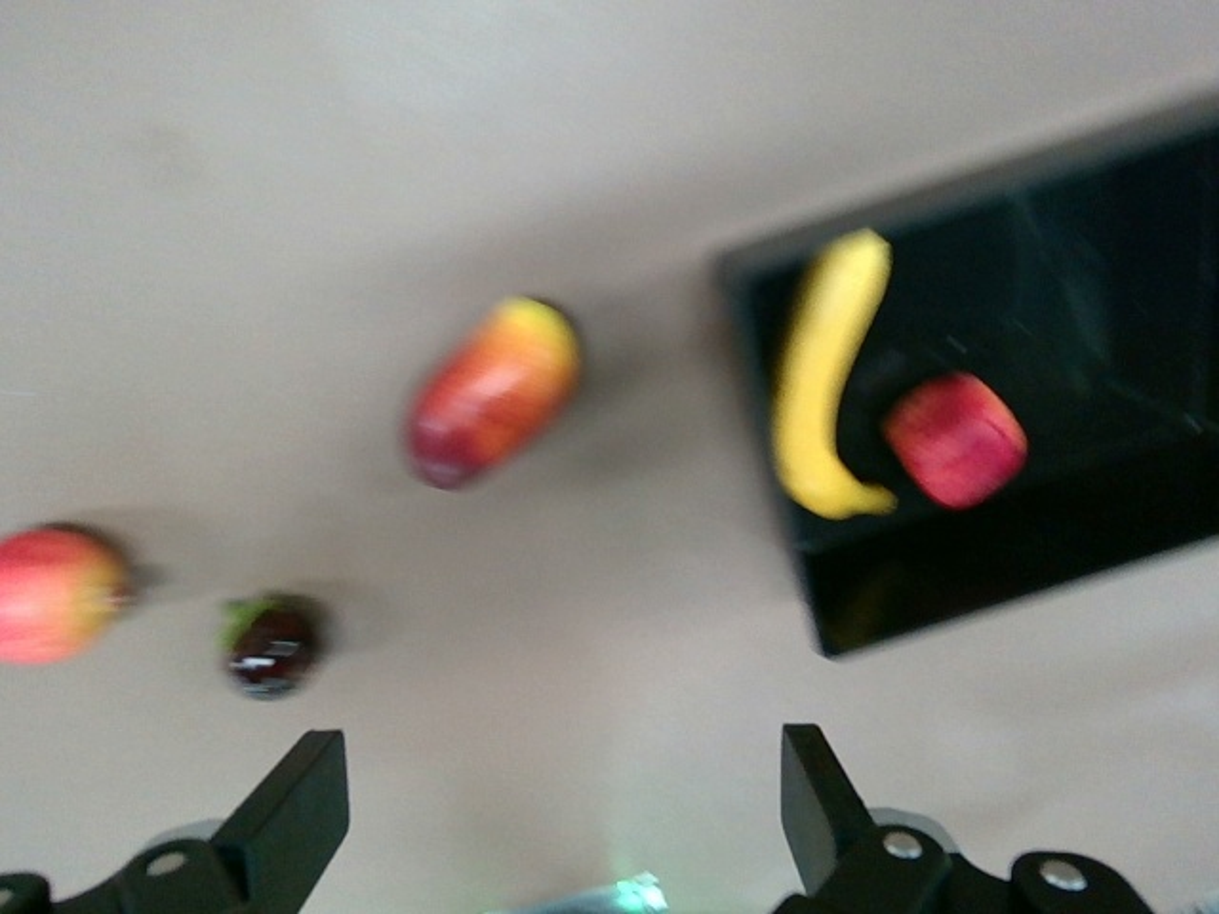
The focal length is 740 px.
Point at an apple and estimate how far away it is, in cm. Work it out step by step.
Position in the image: (957, 438)
Edges: (922, 387), (993, 493)
Apparent span = sqrt((993 - 922)^2 + (493 - 387)^2) = 128 px
Real span ≈ 8.1 cm
Depth = focal length * real span / apparent span = 740 * 8.1 / 128 = 46.8 cm
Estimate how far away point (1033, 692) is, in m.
0.610
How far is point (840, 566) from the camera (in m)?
0.500
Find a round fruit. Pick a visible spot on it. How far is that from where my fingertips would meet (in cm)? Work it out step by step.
Where the fingertips would meet: at (569, 744), depth ≈ 16.4 cm
Round fruit: at (58, 596), depth ≈ 41.9 cm
Forward = object depth - fingertip depth = 41.9 - 16.4 = 25.5 cm
Right of the fingertips ≈ -30.9 cm
Down from the fingertips ≈ 1.3 cm
Distance = sqrt(forward^2 + right^2 + down^2) = sqrt(25.5^2 + (-30.9)^2 + 1.3^2) = 40.1 cm
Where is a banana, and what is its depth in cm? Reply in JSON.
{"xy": [825, 372], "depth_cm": 42.9}
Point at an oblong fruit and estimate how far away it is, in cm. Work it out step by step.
Position in the image: (494, 391)
Edges: (449, 353), (533, 437)
Apparent span = sqrt((533 - 449)^2 + (437 - 353)^2) = 119 px
Real span ≈ 6.5 cm
Depth = focal length * real span / apparent span = 740 * 6.5 / 119 = 40.4 cm
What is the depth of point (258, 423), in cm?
44.5
